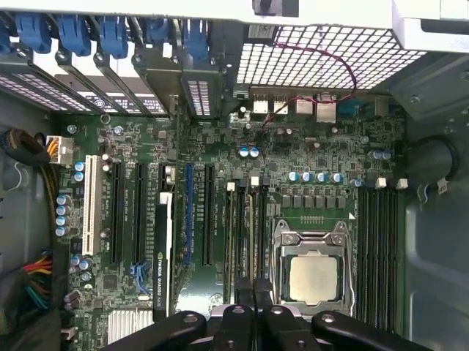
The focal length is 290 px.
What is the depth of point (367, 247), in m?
0.272
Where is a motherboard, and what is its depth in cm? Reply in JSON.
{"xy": [183, 206], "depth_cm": 22.1}
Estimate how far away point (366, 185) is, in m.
0.267
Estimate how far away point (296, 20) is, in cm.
12.0
